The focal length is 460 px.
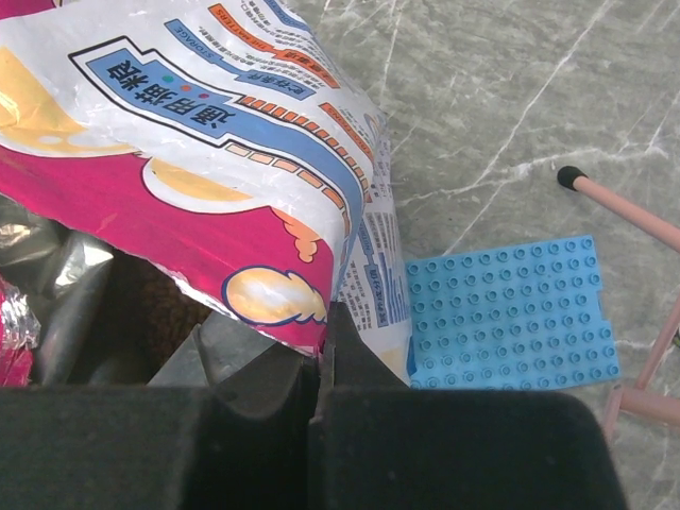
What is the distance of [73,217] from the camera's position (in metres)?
0.114

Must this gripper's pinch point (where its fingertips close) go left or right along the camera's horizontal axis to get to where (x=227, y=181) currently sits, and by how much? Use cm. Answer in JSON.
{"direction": "left", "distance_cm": 2.7}

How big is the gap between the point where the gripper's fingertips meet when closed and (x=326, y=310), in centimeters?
3.5

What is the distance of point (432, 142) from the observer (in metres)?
0.428

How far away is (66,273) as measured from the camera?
0.196 meters

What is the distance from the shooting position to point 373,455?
30 millimetres

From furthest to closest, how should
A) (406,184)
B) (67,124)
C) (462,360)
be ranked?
(406,184)
(462,360)
(67,124)

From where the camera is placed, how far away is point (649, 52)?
457mm

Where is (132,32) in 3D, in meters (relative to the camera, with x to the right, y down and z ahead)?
(-0.072, -0.078, 0.160)

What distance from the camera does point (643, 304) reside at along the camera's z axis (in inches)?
16.75

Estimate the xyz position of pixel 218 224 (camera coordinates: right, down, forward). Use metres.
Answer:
(-0.031, -0.008, 0.117)

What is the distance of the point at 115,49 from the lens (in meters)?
0.153

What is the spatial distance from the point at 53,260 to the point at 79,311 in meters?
0.025

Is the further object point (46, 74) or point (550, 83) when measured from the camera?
point (550, 83)

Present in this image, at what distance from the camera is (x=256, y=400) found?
0.237 feet

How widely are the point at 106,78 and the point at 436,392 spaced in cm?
15.3

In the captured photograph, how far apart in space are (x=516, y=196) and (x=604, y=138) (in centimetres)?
10.9

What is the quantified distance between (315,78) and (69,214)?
4.25 inches

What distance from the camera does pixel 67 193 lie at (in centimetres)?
11.9

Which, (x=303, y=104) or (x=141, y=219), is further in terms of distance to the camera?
(x=303, y=104)

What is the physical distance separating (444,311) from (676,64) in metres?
0.355

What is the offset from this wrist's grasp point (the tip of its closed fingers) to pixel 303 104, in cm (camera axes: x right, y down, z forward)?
(-0.9, -7.2, 1.5)

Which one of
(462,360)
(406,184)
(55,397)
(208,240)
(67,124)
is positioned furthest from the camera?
(406,184)

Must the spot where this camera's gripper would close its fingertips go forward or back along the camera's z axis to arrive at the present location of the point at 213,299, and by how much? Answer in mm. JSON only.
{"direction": "back", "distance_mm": 45}

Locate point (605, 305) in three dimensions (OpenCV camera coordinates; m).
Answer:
(0.246, 0.047, 0.423)

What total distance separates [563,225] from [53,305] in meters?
0.408

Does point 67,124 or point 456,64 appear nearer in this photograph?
point 67,124
